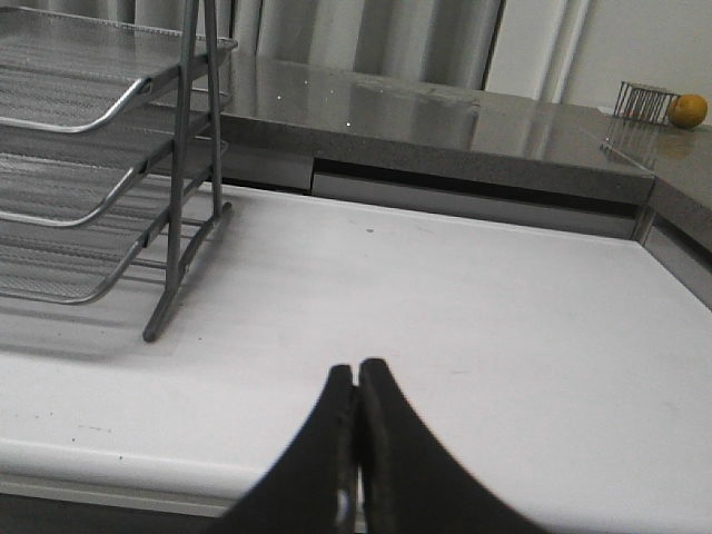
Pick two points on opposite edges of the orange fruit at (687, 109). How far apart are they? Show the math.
Real span ≈ 6.4 cm
Edges: (687, 95), (687, 127)
Span in the image = 127 − 95 = 32 px
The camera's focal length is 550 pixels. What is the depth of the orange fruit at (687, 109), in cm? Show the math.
Depth = focal length × real span ÷ span in the image = 550 × 6.4 ÷ 32 = 110.0 cm
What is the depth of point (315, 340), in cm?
45.5
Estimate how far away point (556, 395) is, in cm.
43.5
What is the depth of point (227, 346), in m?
0.432
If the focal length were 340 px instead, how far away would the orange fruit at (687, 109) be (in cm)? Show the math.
Depth = focal length × real span ÷ span in the image = 340 × 6.4 ÷ 32 = 68.0 cm
